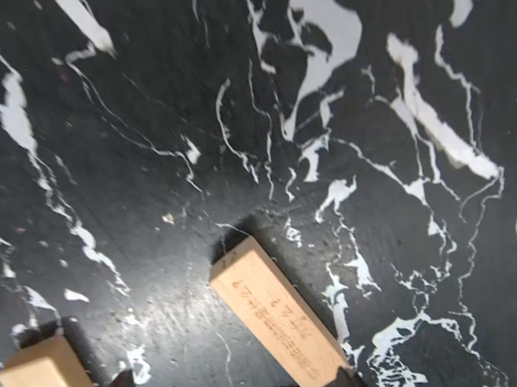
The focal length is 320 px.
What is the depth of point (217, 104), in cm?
13.0
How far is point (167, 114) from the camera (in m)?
0.131
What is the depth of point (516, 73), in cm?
12.7
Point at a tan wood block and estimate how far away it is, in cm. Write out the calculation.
Location: (250, 285)
Opposite edges: (256, 336), (302, 299)
Size in pixels = √((302 - 256)² + (336 - 299)²) = 59 px
Real size ≈ 2.7 cm
Depth = focal length × real size / size in pixels = 320 × 2.7 / 59 = 14.6 cm
